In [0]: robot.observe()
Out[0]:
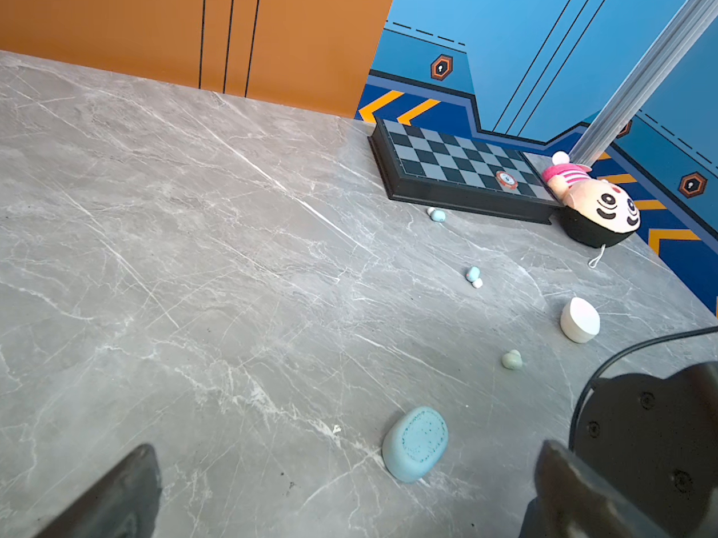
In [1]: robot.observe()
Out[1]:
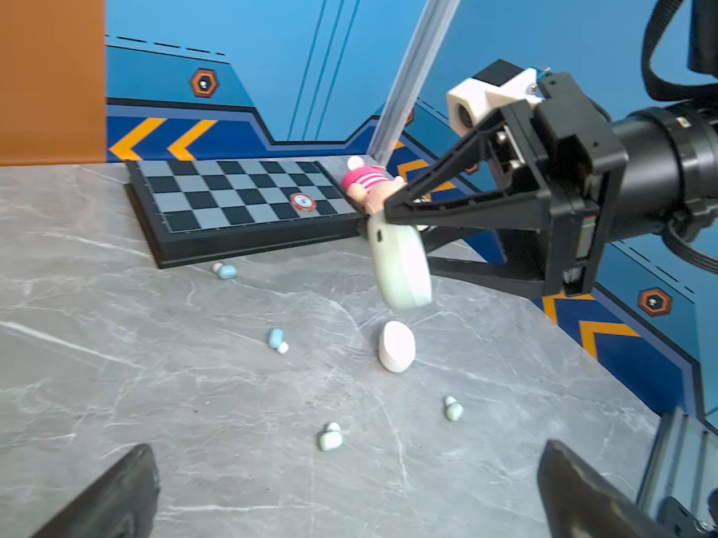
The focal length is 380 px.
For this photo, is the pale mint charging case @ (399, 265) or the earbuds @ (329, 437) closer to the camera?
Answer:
Checking the pale mint charging case @ (399, 265) against the earbuds @ (329, 437), the one with less depth is the pale mint charging case.
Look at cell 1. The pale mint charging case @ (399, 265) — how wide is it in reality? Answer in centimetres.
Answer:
The pale mint charging case @ (399, 265) has a width of 2.8cm.
